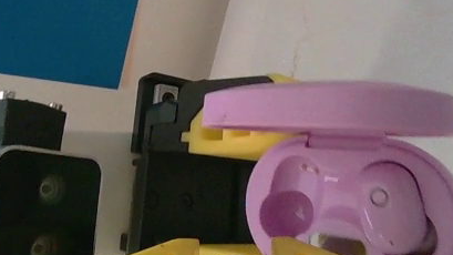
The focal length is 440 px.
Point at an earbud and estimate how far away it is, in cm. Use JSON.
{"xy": [392, 215], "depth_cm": 9.7}
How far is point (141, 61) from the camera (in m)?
0.72
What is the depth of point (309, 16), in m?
0.54
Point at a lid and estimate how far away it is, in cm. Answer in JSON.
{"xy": [331, 108], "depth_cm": 7.9}
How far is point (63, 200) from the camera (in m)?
0.13
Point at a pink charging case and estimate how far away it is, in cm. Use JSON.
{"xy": [306, 191], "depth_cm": 11.7}
